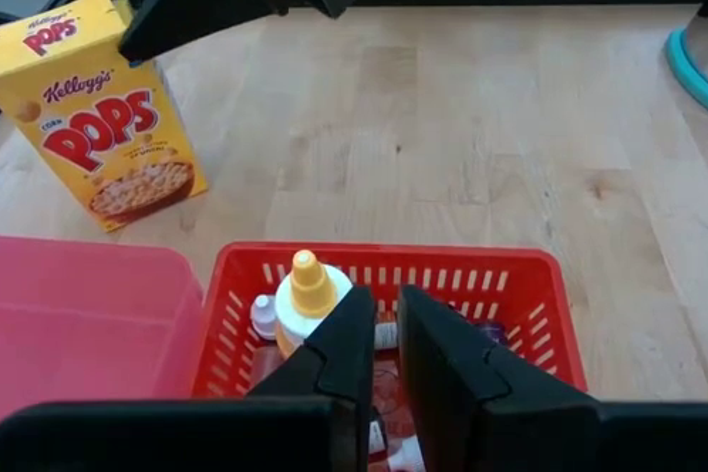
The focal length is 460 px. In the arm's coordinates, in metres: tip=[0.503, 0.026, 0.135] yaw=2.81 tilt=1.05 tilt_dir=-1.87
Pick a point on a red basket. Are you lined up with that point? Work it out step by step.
Red basket: pixel (499, 285)
Going straight down, the gripper lands at: (379, 439)
Gap right in the image: about 0.059 m
Gap up in the image: about 0.061 m
Image right, in the arm's axes = (cos(yaw), sin(yaw)) = (cos(2.81), sin(2.81)) = (-0.946, 0.326)
Image up, in the arm's axes = (-sin(yaw), cos(yaw)) = (-0.326, -0.946)
Move = gap right * image right + gap up * image up = 0.059 * (-0.946, 0.326) + 0.061 * (-0.326, -0.946) = (-0.076, -0.038) m
Goal = tip + move = (0.503, 0.026) + (-0.076, -0.038) = (0.427, -0.012) m
Length of the move = sqrt((-0.076)^2 + (-0.038)^2) = 0.085 m
Lined up (within 0.02 m)? 0.085 >= 0.02, so no
